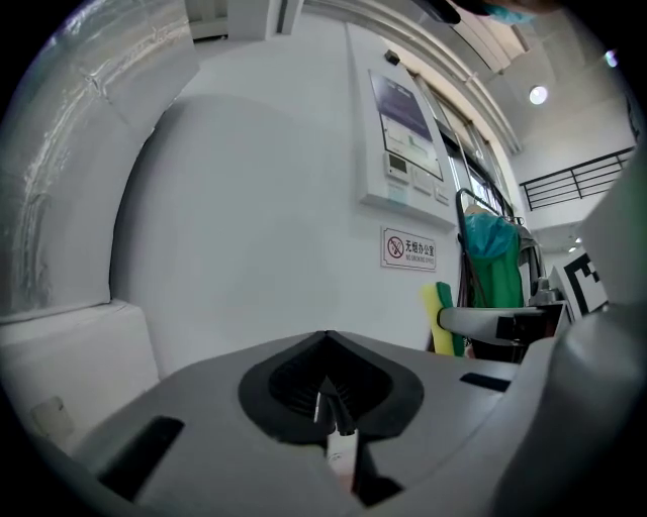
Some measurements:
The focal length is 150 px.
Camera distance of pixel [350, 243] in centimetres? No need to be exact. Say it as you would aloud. Thirty-eight centimetres
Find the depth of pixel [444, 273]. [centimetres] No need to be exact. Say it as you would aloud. Forty-nine centimetres
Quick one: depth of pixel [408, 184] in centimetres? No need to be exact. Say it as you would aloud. Forty-one centimetres
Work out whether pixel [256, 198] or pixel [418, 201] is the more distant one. Pixel [418, 201]
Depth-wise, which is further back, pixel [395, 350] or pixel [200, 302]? Pixel [200, 302]
